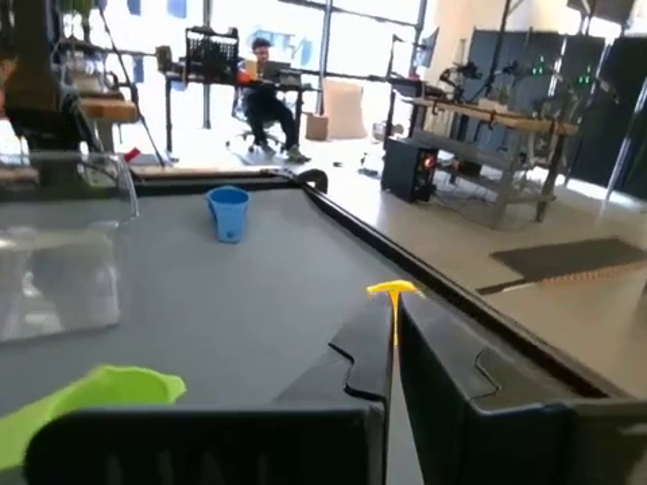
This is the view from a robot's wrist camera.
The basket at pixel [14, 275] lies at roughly 0.37 meters from the camera.
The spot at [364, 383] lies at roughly 0.06 meters from the camera.
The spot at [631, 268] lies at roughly 2.78 meters from the camera.
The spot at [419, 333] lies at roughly 0.08 meters from the camera.
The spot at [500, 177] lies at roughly 3.36 meters from the camera.
